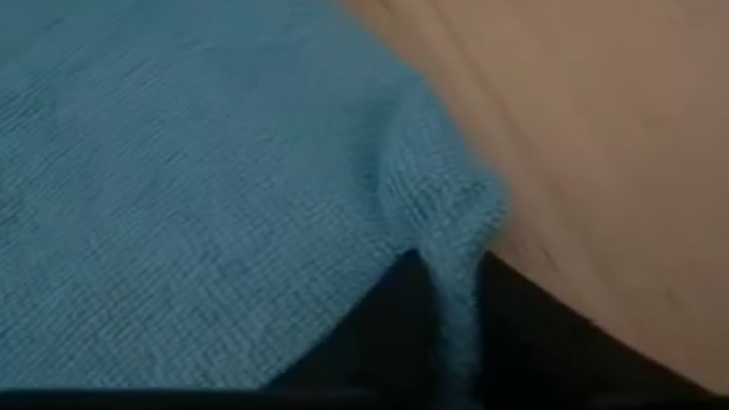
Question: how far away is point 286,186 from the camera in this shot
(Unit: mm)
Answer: 104 mm.

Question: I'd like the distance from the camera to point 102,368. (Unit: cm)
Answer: 10.2 cm.

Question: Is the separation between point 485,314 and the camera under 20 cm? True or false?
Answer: True.

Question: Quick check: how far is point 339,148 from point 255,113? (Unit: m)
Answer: 0.018 m.

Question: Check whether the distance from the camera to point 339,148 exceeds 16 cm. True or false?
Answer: False.

